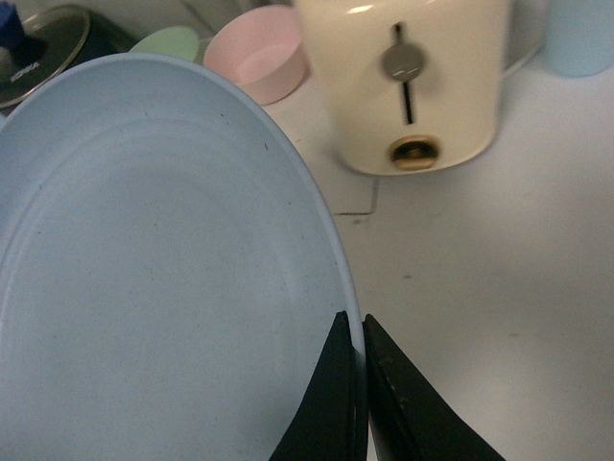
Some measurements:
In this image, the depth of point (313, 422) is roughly 68 millimeters.
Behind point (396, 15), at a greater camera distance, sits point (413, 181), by 127 millimeters.
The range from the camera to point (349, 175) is 351 millimeters.
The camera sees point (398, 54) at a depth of 204 millimeters.
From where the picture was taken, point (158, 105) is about 152 millimeters away.
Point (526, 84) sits 339 millimeters from the camera.
